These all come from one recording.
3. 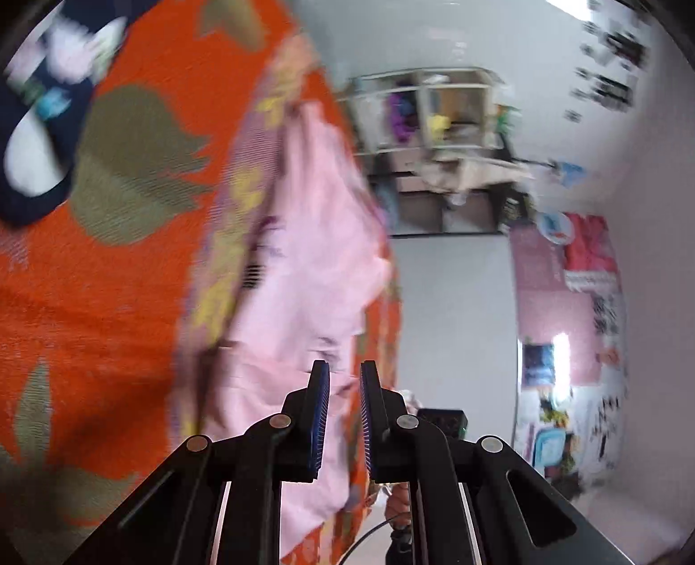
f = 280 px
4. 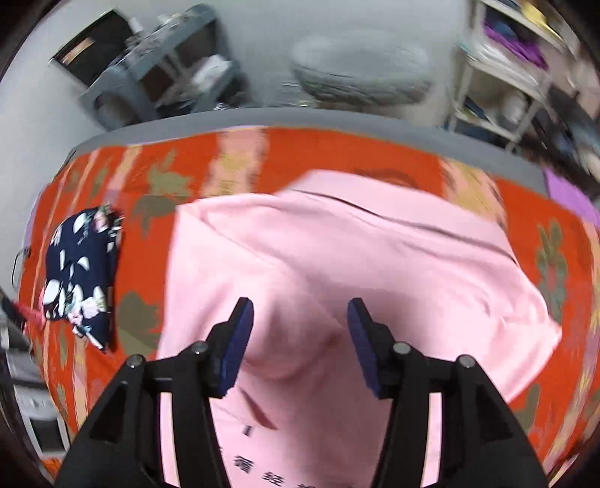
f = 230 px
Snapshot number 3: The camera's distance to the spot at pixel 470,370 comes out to 48.5 inches.
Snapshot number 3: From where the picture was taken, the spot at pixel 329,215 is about 11.1 inches away.
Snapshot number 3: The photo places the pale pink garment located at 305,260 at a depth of 9.3 inches.
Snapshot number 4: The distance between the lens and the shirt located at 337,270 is 6.4 inches.
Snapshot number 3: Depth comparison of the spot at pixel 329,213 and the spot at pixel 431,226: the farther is the spot at pixel 431,226.
